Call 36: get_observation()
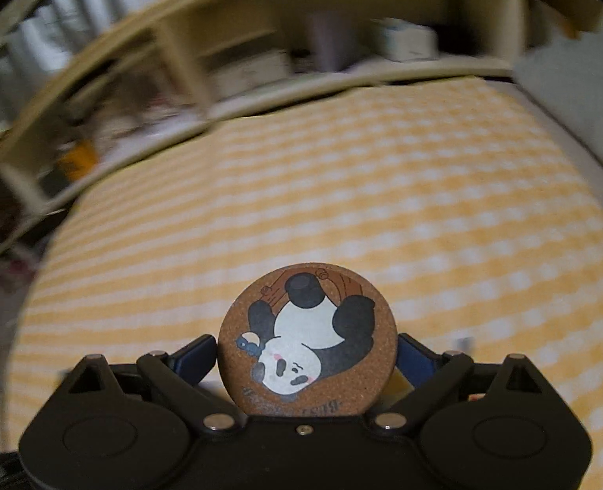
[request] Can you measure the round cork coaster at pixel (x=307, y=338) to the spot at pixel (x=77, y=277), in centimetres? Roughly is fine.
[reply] 48
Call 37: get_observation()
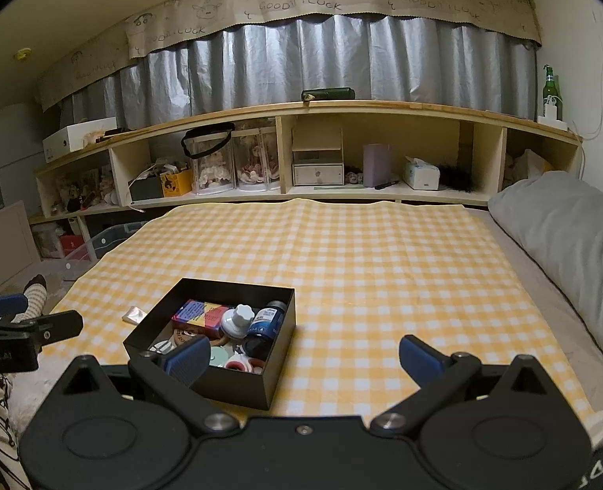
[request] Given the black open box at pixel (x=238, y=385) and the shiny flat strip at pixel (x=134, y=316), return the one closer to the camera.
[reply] black open box
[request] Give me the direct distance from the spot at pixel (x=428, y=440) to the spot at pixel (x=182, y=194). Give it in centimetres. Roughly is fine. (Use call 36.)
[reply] 47
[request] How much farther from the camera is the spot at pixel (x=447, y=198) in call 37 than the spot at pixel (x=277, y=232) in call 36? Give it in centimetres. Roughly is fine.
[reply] 49
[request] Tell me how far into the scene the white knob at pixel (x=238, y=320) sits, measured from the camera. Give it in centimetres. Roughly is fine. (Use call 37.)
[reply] 41
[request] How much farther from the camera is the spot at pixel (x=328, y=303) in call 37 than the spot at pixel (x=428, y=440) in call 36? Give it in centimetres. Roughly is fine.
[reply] 45
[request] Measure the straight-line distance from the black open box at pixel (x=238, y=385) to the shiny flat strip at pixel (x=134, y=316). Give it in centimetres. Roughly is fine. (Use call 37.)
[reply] 29
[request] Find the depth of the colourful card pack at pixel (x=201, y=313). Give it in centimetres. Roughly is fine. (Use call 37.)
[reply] 44
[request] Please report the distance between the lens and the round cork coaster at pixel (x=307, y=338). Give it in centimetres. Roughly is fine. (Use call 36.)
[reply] 12
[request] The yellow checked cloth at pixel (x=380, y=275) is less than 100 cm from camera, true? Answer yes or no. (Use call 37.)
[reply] yes
